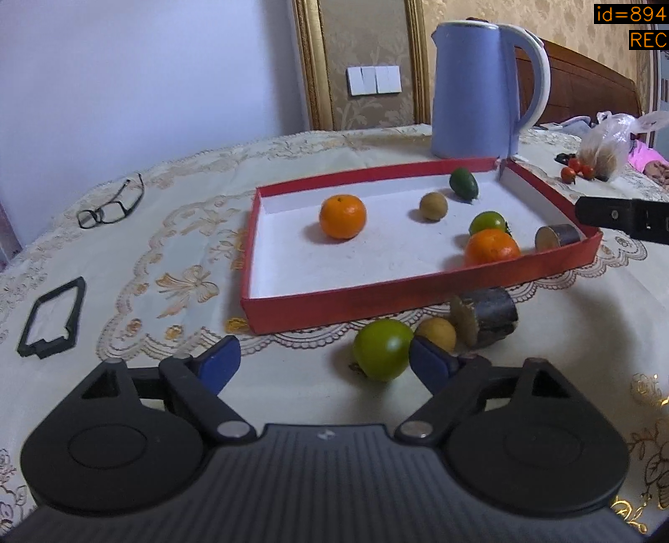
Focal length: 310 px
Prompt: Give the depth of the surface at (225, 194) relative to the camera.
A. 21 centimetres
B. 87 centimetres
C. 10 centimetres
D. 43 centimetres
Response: D

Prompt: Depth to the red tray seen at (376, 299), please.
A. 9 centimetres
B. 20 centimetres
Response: B

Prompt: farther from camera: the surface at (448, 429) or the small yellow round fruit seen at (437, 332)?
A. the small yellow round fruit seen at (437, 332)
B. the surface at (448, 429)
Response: A

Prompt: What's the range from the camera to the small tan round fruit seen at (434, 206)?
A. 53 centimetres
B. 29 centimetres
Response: B

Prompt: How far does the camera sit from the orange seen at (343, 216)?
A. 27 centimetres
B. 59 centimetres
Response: A

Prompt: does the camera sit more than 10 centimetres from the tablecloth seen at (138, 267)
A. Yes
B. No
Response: A

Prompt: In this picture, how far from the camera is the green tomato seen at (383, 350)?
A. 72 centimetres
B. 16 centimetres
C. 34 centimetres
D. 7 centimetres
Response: B

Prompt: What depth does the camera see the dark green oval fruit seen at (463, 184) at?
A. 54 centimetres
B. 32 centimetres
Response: B

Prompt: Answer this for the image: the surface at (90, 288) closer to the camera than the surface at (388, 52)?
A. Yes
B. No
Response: A

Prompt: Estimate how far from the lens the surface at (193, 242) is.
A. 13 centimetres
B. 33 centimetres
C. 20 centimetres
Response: B

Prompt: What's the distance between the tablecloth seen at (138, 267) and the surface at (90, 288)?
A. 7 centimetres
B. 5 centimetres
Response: A

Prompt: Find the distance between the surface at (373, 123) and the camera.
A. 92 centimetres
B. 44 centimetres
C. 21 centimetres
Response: A

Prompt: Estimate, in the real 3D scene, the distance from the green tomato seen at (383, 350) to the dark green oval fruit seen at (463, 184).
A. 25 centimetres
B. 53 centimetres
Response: A

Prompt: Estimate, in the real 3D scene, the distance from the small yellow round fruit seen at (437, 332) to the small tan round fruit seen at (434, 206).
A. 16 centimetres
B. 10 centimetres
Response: A

